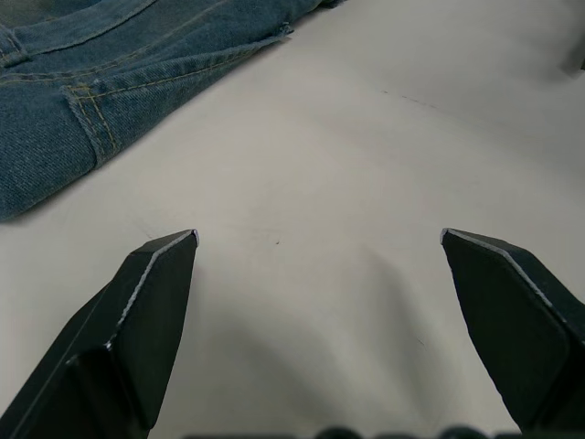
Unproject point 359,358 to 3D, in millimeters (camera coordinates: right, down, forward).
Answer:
(22, 44, 112)

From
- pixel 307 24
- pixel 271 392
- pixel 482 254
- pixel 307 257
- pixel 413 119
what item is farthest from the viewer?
pixel 307 24

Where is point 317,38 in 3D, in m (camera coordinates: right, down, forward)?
(0.017, -0.117, 0.233)

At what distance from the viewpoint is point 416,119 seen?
0.18 m

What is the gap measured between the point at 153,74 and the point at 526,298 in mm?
180

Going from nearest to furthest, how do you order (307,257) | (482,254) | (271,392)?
(482,254) → (271,392) → (307,257)

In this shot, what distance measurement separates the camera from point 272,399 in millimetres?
105

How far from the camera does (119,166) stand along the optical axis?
0.17m

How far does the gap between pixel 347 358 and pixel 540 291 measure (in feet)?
0.21

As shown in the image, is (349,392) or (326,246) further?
(326,246)

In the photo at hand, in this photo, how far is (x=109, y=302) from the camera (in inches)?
2.55

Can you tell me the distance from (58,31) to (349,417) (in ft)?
0.82

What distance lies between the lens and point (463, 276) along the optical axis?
0.297ft

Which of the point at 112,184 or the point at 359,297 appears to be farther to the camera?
the point at 112,184

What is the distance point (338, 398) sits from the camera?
0.347 ft

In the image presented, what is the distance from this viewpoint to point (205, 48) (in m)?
0.20

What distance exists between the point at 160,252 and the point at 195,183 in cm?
8.5

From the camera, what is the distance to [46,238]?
0.467 feet

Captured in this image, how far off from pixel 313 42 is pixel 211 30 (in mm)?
65

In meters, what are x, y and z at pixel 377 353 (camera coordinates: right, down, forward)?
(0.027, 0.043, 0.113)

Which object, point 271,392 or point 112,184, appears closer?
point 271,392

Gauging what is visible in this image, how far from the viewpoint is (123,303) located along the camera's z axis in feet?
0.21
